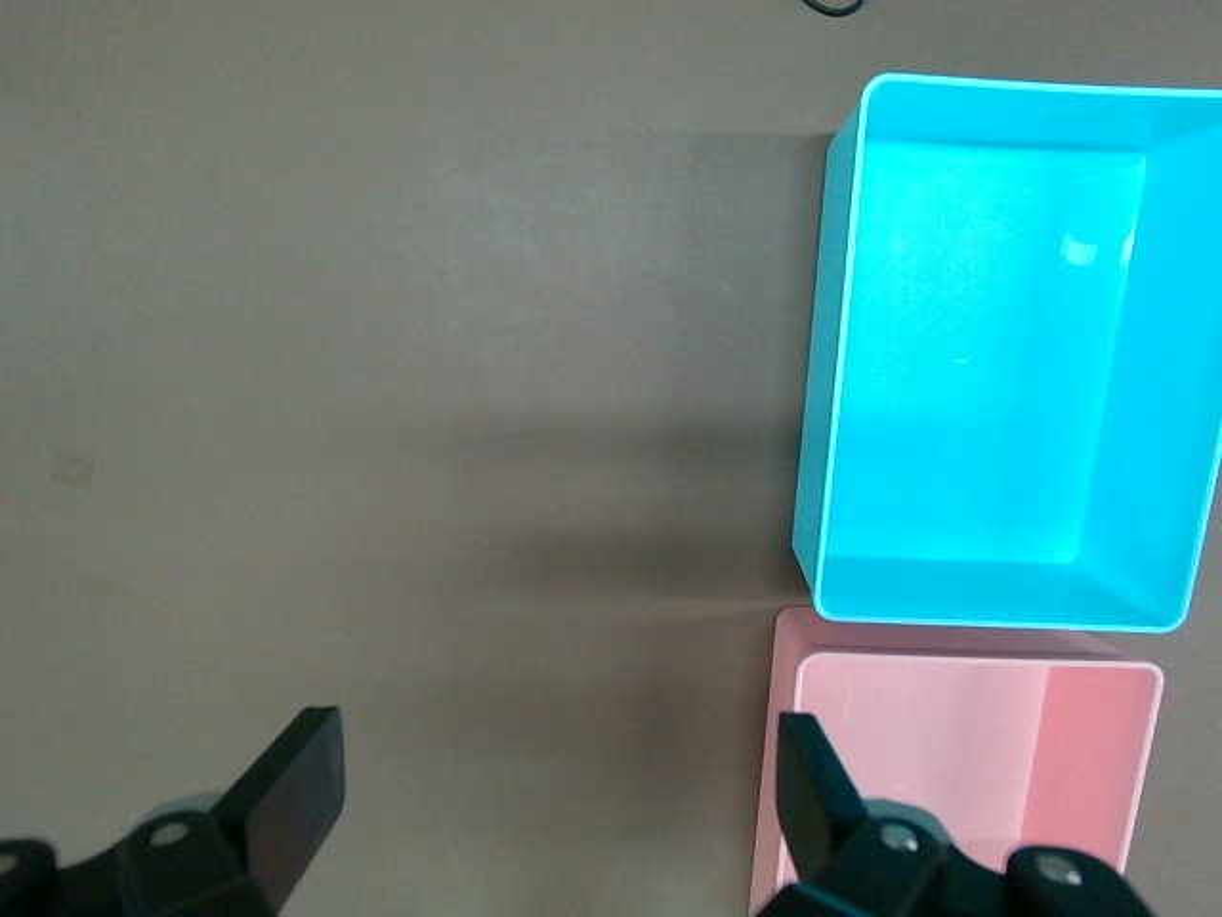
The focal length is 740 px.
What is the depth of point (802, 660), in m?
0.472
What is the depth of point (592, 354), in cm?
53.1
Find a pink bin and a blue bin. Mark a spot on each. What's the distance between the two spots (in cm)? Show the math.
Pink bin: pixel (1016, 734), depth ≈ 58.7 cm
Blue bin: pixel (1012, 428), depth ≈ 54.1 cm
Gap in the image plane ≈ 24.4 cm
Depth gap = 58.7 - 54.1 = 4.6 cm
Total distance = √(gap in the image plane² + depth gap²) = √(24.4² + 4.6²) = 24.8 cm
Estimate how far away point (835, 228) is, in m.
0.459
